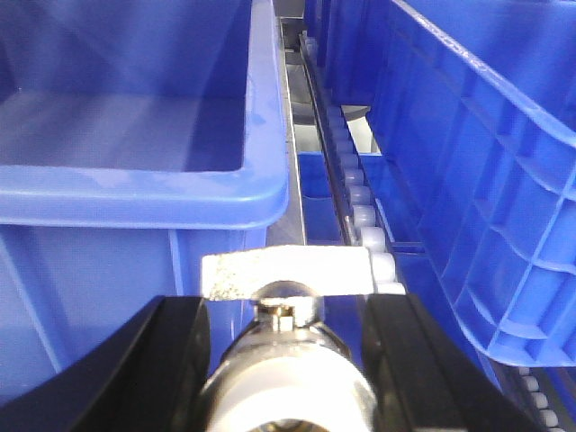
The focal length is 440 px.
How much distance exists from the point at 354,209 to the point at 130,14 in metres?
0.344

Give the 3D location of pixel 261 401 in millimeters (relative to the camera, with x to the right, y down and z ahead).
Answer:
(-3, 37, 78)

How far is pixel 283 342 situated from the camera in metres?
0.090

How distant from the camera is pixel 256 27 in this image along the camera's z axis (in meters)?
0.309

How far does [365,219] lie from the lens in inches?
17.21

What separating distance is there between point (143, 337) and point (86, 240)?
101 millimetres

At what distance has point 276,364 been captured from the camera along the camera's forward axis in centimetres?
8.3

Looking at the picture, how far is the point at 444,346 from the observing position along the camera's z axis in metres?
0.086

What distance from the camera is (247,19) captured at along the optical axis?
516 mm

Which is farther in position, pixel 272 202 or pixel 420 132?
pixel 420 132

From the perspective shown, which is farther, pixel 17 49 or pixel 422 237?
pixel 17 49

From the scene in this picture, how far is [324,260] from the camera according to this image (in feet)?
0.347

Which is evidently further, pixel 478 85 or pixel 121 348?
pixel 478 85

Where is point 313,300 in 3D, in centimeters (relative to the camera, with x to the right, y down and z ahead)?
(0.9, 2.5, 10.1)

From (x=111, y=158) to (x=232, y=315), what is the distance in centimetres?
29.8

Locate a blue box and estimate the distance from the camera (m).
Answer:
(135, 193), 0.156 m

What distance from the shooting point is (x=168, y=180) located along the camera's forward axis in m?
0.162

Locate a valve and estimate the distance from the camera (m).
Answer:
[288, 387], 0.078 m

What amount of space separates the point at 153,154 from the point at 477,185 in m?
0.322
